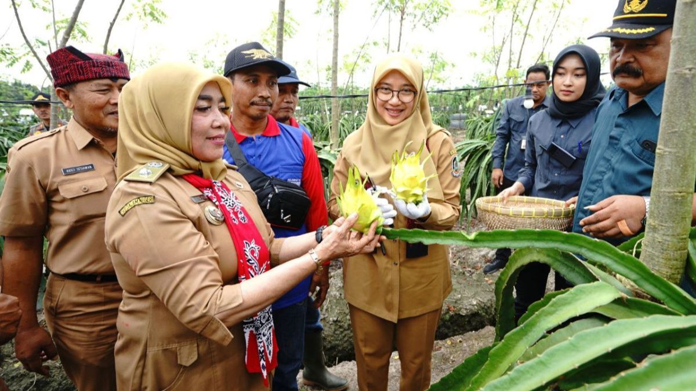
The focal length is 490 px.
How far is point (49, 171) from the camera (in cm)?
144.1
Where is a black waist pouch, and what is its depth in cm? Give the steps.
Location: (272, 192)
Edges: (225, 141), (303, 223)
Size in pixels = √((303 - 225)² + (223 - 141)²) = 113 px
Actual size ≈ 36.4 cm
Distance = focal length × actual size / size in pixels = 490 × 36.4 / 113 = 157.8 cm
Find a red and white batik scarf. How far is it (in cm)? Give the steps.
Location: (246, 270)
Edges: (221, 182), (267, 384)
Size in pixels = √((267 - 221)² + (384 - 182)²) = 207 px
Actual size ≈ 52.4 cm
Distance = focal length × actual size / size in pixels = 490 × 52.4 / 207 = 124.0 cm
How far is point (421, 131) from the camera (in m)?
1.610
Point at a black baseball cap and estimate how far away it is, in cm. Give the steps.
Location: (253, 59)
Edges: (227, 56), (286, 64)
Size in pixels = √((286 - 227)² + (64 - 56)²) = 60 px
Actual size ≈ 20.3 cm
Distance = focal length × actual size / size in pixels = 490 × 20.3 / 60 = 165.8 cm
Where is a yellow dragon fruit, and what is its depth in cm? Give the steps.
Location: (358, 201)
Edges: (348, 169), (369, 229)
Size in pixels = √((369 - 348)² + (229 - 169)²) = 64 px
Actual size ≈ 15.5 cm
Distance = focal length × actual size / size in pixels = 490 × 15.5 / 64 = 118.7 cm
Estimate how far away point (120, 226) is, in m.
1.076
